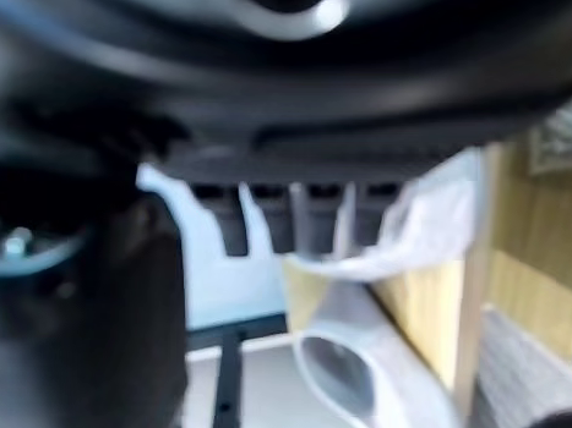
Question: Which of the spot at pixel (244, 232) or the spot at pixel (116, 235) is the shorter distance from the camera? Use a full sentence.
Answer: Checking the spot at pixel (244, 232) against the spot at pixel (116, 235), the one with less depth is the spot at pixel (116, 235).

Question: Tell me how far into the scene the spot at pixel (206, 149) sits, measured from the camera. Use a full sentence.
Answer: The z-distance from the camera to the spot at pixel (206, 149) is 70 mm.

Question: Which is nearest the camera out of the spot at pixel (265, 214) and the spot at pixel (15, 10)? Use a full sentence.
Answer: Between the spot at pixel (265, 214) and the spot at pixel (15, 10), the lens is nearest to the spot at pixel (15, 10).

